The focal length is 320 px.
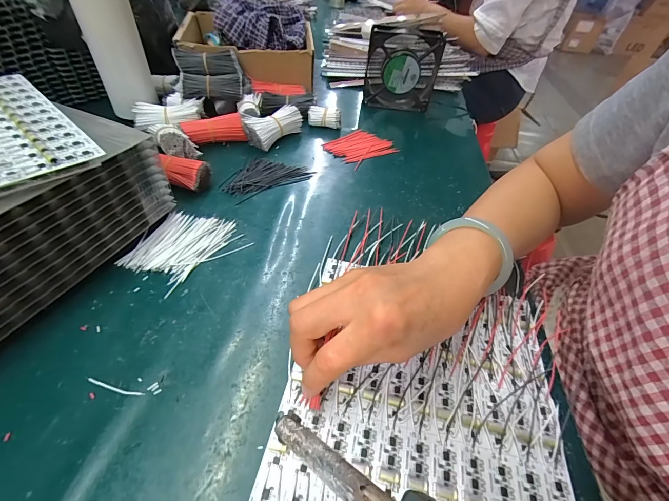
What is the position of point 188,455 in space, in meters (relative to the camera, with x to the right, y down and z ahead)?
(-0.092, 0.129, 0.202)

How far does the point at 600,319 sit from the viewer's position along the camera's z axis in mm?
223

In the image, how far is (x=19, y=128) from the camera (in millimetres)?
257

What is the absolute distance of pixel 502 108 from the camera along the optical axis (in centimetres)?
117.4

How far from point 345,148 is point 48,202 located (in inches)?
13.80

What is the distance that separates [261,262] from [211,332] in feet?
0.276

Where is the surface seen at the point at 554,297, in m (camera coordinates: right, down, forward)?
(0.248, 0.053, 0.362)

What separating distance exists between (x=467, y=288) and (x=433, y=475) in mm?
123

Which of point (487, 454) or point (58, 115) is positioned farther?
point (58, 115)

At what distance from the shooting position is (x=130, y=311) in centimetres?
26.8

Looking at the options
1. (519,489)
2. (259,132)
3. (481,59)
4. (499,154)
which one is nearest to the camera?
(519,489)

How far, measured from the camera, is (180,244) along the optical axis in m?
0.324

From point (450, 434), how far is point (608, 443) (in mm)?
132

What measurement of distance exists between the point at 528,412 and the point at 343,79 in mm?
628

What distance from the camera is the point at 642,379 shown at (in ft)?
0.613

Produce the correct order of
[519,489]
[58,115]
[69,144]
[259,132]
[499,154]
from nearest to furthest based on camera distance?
[519,489] → [69,144] → [58,115] → [259,132] → [499,154]

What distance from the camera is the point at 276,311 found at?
28.2cm

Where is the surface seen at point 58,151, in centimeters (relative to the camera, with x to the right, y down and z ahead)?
(-20.9, -7.5, 24.3)

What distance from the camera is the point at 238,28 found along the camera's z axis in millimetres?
567

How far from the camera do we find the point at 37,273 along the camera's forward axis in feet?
0.828

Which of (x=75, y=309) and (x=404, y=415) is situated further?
(x=75, y=309)

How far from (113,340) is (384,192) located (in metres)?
0.322

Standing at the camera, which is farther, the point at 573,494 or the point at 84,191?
the point at 84,191
